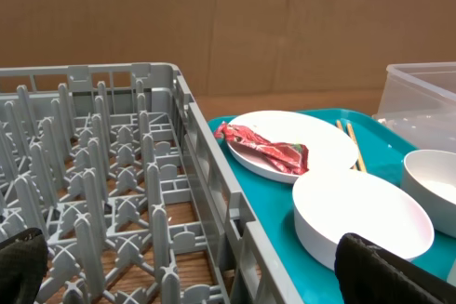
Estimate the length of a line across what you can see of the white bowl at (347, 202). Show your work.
Actual span ~ 12.0 cm
Edge pixels: (295, 223), (422, 208)
Apparent span = sqrt((422 - 295)**2 + (223 - 208)**2) = 128 px
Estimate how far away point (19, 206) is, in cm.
32.1
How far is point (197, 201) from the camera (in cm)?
32.0
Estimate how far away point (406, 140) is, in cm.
45.9
